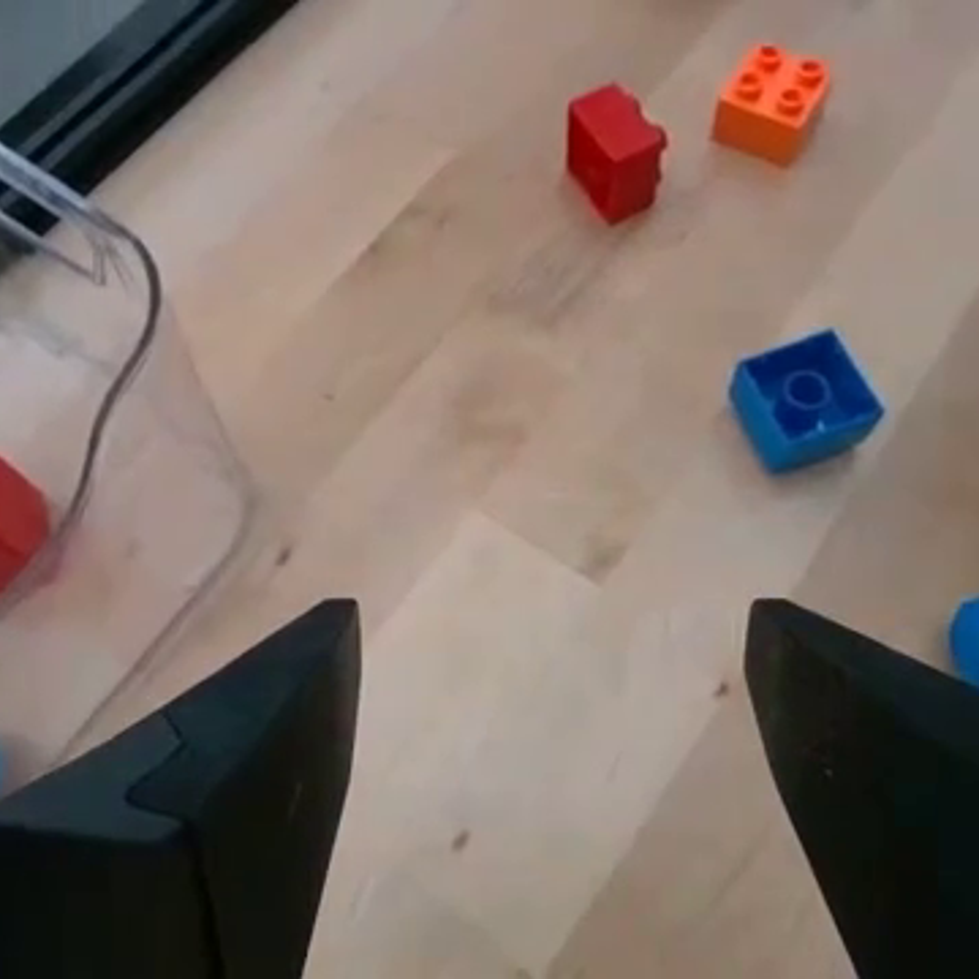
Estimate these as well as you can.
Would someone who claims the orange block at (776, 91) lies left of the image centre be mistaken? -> yes
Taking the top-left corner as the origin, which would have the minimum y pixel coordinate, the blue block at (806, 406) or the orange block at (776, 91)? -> the orange block
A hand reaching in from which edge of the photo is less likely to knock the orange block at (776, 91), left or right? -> left
